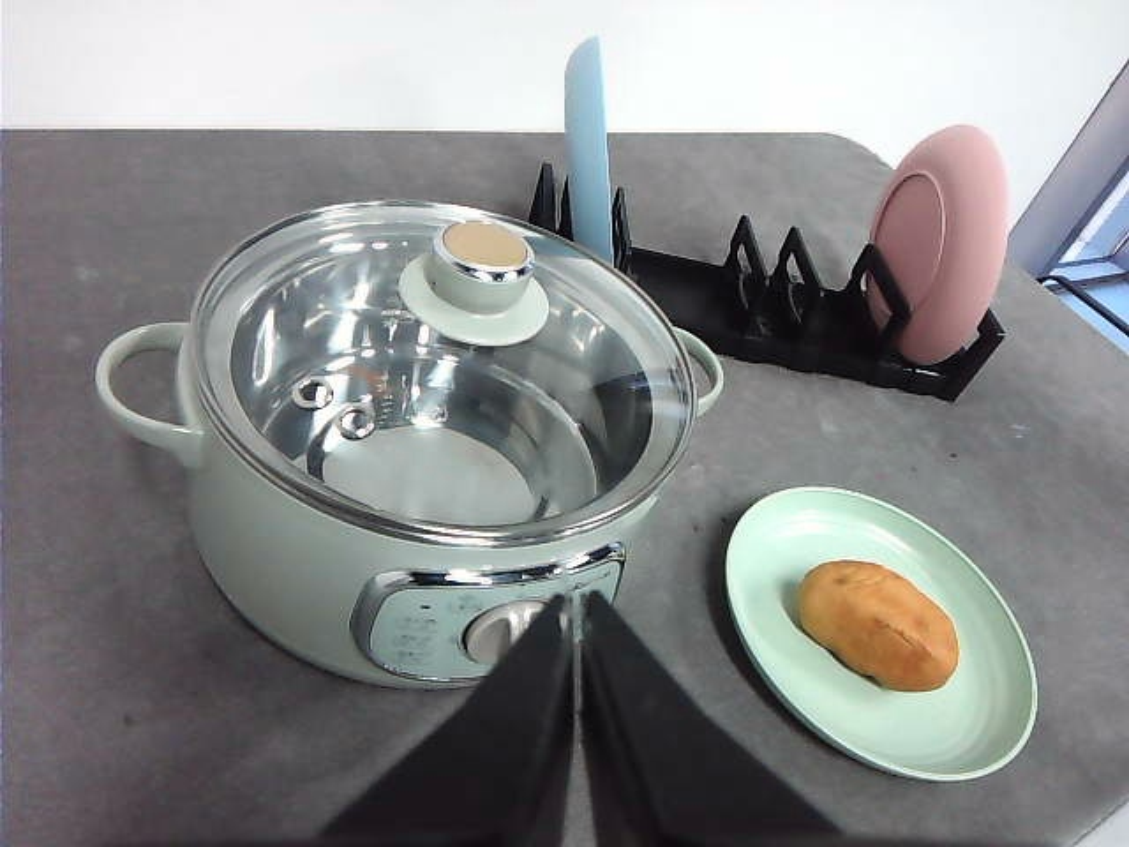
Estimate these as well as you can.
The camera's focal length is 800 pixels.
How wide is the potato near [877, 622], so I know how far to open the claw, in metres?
0.062 m or so.
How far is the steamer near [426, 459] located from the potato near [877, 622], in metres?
Somewhere around 0.285 m.
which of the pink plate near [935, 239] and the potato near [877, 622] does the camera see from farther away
My answer is the pink plate.
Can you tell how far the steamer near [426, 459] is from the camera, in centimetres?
Looks like 49.8 cm.
